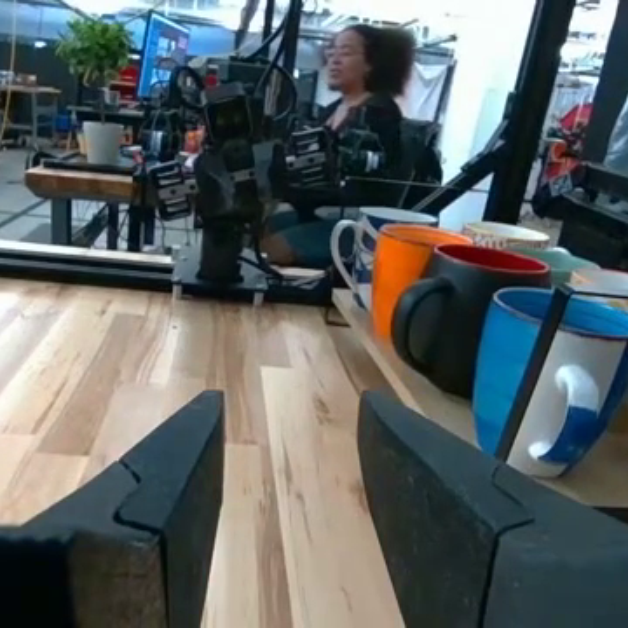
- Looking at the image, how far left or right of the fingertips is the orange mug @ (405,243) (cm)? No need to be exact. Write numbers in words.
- right thirteen centimetres
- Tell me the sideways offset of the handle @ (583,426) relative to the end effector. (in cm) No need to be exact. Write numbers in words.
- right eighteen centimetres
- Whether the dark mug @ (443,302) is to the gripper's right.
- yes
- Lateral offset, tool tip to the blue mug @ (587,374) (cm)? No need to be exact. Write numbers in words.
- right eighteen centimetres
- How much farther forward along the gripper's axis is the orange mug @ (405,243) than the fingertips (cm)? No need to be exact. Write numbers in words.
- thirty-nine centimetres
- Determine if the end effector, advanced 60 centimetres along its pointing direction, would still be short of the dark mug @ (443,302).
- no
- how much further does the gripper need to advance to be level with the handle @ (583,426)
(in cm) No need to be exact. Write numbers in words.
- eighteen centimetres
